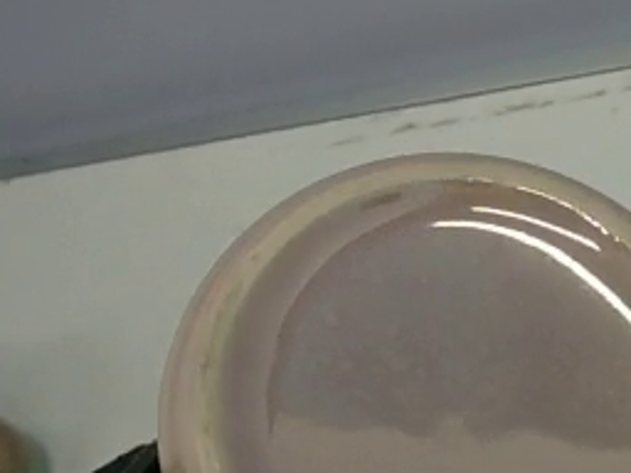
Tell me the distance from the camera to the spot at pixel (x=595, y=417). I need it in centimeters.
12.6

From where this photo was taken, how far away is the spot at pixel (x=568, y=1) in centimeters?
56.8

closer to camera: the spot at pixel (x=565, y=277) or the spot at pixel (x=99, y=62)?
spot at pixel (x=565, y=277)

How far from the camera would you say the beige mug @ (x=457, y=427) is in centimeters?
12.7

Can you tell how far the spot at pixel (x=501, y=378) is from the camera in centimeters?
12.9

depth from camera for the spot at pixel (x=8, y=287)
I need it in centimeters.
70.6

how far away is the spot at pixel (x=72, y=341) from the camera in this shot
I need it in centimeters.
64.8

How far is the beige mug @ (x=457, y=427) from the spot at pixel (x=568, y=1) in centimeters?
48.8

